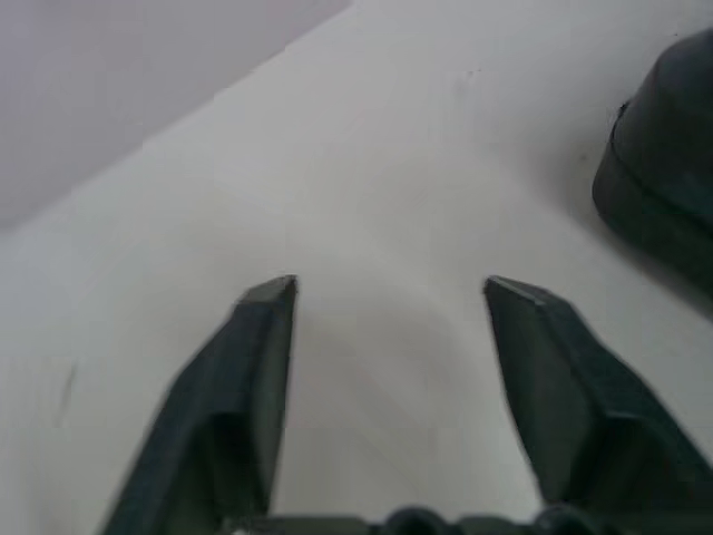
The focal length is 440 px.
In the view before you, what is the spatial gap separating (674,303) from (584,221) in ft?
0.118

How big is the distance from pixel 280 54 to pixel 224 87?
33 mm

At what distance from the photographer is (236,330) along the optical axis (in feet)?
0.230

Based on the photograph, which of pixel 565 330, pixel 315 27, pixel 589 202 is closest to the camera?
pixel 565 330

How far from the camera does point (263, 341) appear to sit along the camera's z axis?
2.70 inches

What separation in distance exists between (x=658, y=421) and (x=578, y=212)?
10.0 centimetres

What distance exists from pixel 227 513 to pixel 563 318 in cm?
6.1

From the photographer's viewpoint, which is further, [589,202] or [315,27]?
[315,27]

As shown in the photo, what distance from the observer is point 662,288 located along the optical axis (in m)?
0.128

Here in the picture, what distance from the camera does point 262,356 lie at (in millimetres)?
67

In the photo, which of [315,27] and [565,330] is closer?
[565,330]

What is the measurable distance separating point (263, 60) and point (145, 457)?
201mm

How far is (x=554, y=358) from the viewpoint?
0.225 feet

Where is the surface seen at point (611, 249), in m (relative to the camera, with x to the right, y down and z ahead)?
(0.080, -0.006, 0.137)

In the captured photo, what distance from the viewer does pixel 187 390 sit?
0.063 meters

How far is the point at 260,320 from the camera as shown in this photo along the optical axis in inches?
2.86

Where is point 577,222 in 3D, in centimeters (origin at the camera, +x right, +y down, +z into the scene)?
(7.3, -1.5, 14.4)

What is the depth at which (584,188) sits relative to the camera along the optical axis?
0.150 m

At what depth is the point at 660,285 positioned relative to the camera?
0.128m

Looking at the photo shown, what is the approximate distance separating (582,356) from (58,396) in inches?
5.77

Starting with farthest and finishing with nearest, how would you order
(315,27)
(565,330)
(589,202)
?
(315,27) > (589,202) > (565,330)

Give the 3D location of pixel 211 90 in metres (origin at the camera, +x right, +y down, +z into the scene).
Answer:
(-0.068, -0.084, 0.207)
